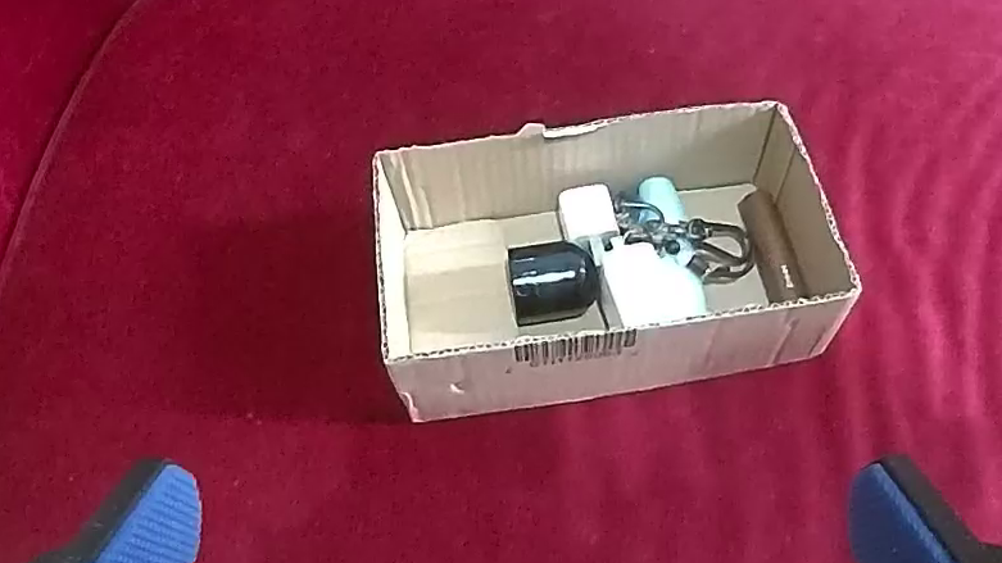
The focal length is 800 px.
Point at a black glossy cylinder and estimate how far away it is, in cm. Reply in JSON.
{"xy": [552, 282], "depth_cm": 37.9}
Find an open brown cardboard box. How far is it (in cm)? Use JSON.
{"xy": [616, 257], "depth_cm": 37.6}
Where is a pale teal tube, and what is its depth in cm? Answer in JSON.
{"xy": [663, 193], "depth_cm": 41.6}
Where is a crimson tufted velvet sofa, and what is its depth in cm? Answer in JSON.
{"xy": [982, 173], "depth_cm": 44.0}
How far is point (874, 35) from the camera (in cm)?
50.8
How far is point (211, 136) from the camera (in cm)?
49.2
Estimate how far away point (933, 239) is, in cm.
41.8
